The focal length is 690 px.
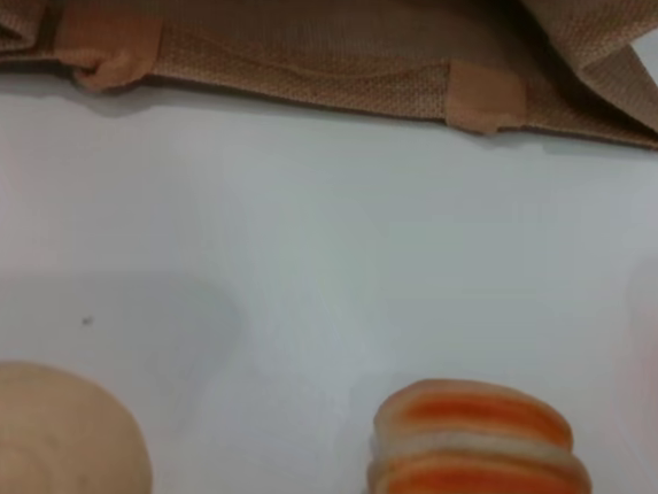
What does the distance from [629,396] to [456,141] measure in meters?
0.126

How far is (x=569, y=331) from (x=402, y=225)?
7.4 cm

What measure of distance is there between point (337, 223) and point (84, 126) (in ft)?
0.330

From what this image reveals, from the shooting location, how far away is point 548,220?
11.60 inches

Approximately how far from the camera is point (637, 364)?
261 millimetres

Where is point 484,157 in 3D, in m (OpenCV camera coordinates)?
(0.068, -0.039, 0.306)

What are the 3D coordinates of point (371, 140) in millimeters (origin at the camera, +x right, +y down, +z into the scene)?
(18, -45, 295)

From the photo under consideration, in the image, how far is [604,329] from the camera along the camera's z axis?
0.877ft

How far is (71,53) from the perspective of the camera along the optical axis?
25.7cm

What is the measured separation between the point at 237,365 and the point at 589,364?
129mm

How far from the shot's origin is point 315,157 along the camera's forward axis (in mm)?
281

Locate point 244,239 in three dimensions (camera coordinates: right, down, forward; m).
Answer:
(-0.031, -0.003, 0.249)

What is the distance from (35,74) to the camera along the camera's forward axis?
26.9 cm

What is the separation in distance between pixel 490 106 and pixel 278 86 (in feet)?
0.312

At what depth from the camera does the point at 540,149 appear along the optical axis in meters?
0.319

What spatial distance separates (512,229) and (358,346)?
92 mm

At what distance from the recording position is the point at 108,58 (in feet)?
0.854

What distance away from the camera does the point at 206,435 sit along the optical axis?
0.674ft
